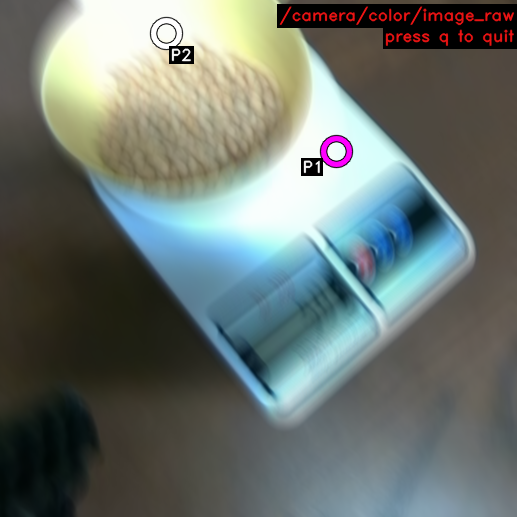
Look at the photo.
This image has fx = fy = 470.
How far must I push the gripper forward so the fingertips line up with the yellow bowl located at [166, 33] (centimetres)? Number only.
20.9

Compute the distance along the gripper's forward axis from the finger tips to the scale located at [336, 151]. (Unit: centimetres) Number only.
19.3

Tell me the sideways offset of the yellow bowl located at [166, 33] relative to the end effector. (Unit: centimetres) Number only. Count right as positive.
-8.3

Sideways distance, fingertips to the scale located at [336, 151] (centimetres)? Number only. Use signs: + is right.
1.0

